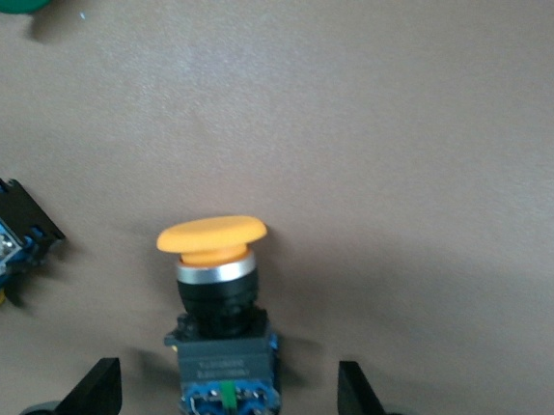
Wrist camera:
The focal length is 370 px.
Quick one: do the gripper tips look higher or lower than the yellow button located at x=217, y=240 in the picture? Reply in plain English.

In the picture, the gripper tips appear lower than the yellow button located at x=217, y=240.

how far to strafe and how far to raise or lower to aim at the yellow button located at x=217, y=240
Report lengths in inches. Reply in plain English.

Getting the TCP in line with the yellow button located at x=217, y=240 takes 0.1 inches left and 2.4 inches up.

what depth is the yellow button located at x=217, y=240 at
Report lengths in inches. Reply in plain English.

The camera depth at the yellow button located at x=217, y=240 is 4.8 inches.

